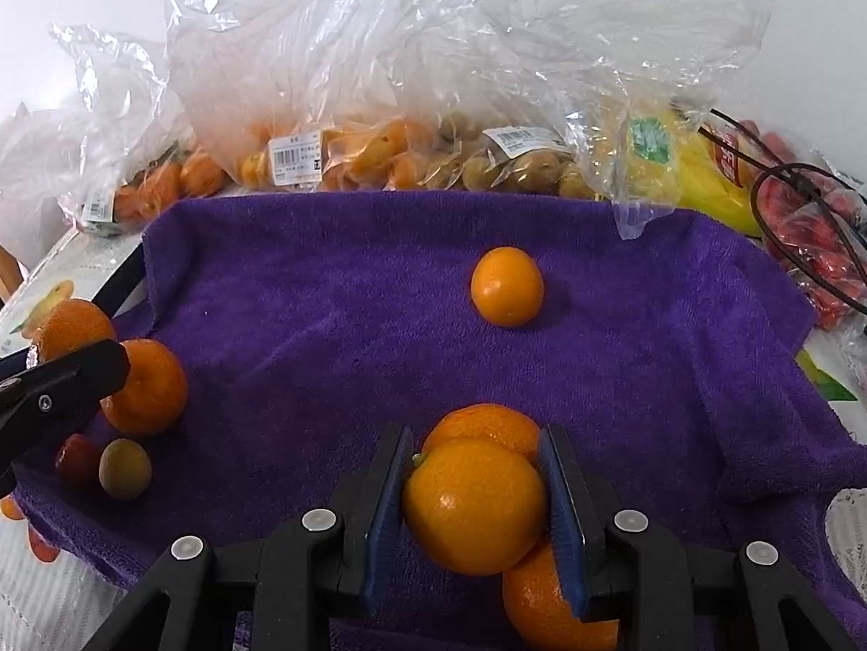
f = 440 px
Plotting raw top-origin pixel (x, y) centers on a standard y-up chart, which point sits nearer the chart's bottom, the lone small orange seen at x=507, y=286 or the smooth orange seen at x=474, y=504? the lone small orange
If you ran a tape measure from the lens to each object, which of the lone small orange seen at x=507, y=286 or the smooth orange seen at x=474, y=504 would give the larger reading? the lone small orange
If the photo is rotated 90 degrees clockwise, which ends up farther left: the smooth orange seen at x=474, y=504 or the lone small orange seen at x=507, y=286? the smooth orange
